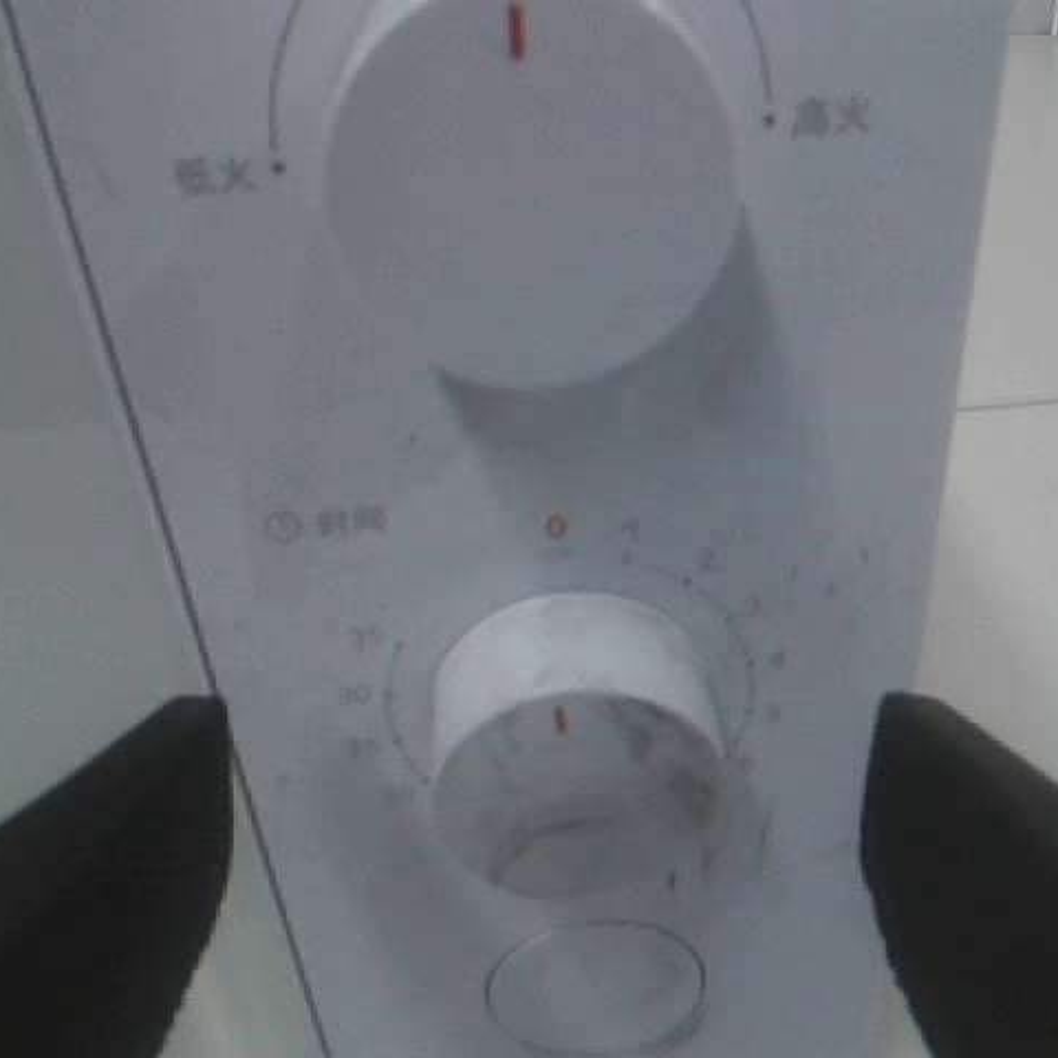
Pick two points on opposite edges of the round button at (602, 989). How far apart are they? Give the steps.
Physical size: about 3.5 cm
Endpoints: (488, 989), (702, 989)
Size in pixels = 702 - 488 = 214 px
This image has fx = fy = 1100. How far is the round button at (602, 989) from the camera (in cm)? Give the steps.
Distance from the camera = focal length * physical size / size in pixels = 1100 * 3.5 / 214 = 18.0 cm
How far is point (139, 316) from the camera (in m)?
0.117
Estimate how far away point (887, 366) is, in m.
0.123
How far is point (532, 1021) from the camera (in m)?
0.184
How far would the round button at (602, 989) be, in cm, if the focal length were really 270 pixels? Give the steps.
Distance from the camera = focal length * physical size / size in pixels = 270 * 3.5 / 214 = 4.4 cm
